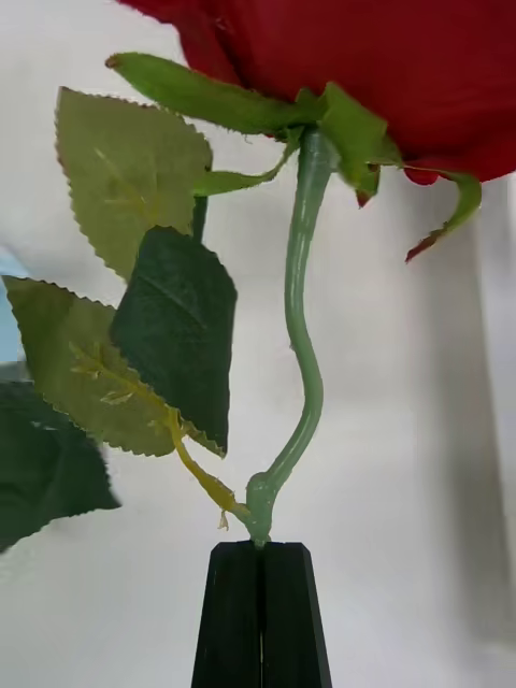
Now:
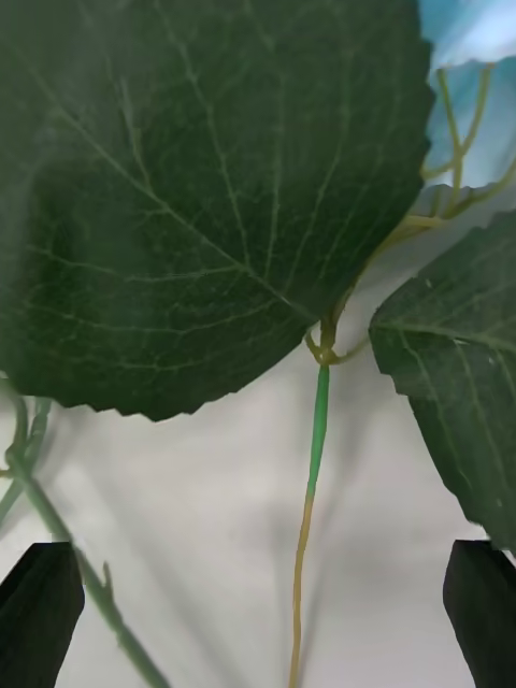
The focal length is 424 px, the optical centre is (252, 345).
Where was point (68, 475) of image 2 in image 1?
out of view
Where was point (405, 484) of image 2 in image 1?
out of view
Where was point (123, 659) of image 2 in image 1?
out of view
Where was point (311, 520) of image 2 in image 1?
out of view
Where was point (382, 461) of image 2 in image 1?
out of view
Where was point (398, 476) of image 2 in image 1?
out of view
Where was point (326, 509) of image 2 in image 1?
out of view
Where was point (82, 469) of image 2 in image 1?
out of view
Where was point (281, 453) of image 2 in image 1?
out of view
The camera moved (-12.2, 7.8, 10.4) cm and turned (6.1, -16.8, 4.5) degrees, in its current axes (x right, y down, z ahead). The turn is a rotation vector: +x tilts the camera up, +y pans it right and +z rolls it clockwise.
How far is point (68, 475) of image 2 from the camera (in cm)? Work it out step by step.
In image 1: out of view, so can't triangulate
Estimated depth ≈ 18.1 cm
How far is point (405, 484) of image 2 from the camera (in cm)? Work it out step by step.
In image 1: out of view, so can't triangulate
Estimated depth ≈ 13.9 cm
